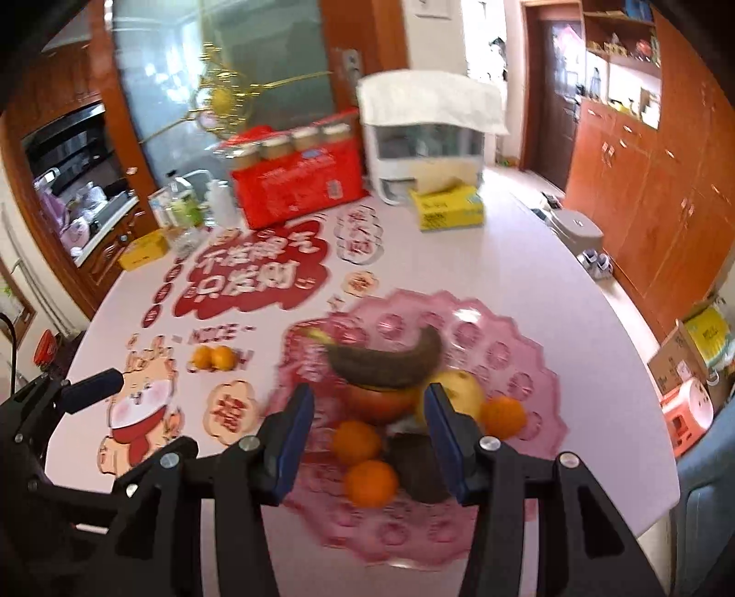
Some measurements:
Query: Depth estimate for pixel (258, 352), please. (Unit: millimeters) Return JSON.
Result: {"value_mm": 366}
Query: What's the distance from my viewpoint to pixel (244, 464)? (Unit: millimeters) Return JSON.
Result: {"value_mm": 65}
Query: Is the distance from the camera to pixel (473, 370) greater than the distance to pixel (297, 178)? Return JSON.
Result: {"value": false}
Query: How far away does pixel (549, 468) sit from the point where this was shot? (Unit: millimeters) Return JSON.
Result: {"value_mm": 63}
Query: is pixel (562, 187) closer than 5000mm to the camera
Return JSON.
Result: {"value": true}
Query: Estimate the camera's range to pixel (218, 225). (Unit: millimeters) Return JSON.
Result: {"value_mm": 656}
